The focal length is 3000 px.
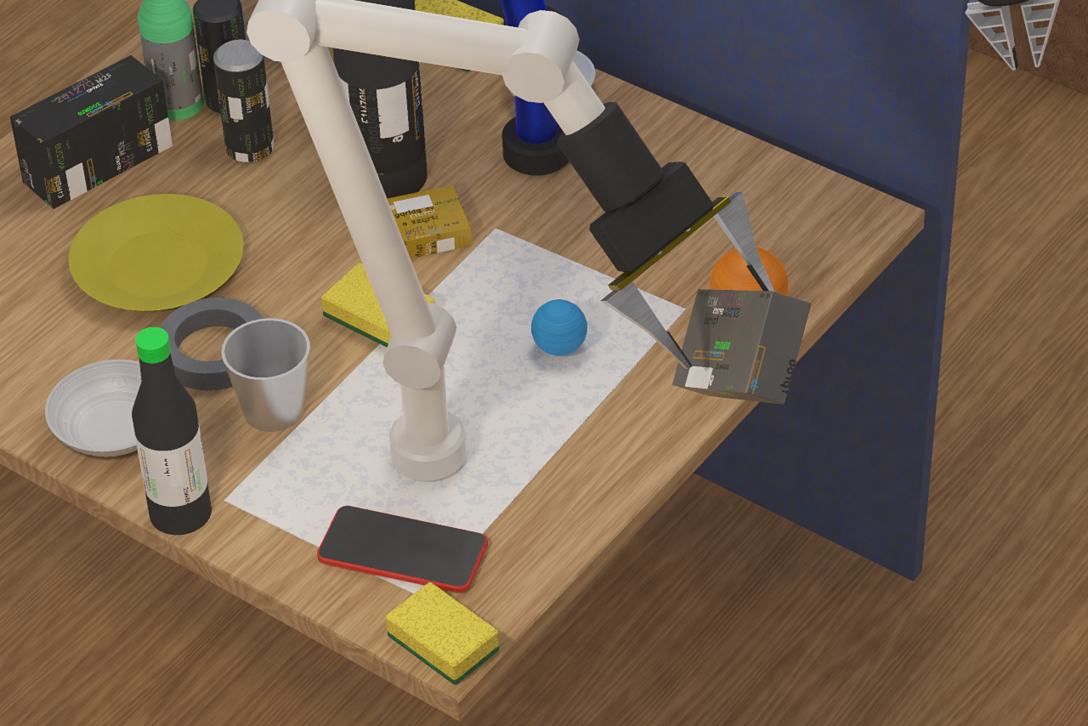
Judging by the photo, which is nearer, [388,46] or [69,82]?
[388,46]

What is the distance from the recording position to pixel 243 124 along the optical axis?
3216mm

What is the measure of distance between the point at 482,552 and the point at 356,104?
549 mm

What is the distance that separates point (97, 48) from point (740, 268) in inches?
65.66

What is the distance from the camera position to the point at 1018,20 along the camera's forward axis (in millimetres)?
4247

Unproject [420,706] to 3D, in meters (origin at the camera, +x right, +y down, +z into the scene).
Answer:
(-0.144, 0.399, 3.492)

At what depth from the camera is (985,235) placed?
13.285ft

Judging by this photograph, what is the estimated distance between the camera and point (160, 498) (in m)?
2.83

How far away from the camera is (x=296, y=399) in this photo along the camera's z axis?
9.654 feet

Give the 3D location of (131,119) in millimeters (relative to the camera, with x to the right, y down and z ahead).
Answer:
(-442, -261, 3219)

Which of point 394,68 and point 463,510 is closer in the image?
point 463,510

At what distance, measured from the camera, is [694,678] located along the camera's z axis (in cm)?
350.9

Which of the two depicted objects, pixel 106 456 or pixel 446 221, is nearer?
pixel 106 456

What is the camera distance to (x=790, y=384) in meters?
3.53

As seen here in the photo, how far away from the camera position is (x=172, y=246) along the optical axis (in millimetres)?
3159

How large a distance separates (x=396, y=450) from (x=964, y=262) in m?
1.34

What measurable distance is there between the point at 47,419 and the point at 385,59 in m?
0.51
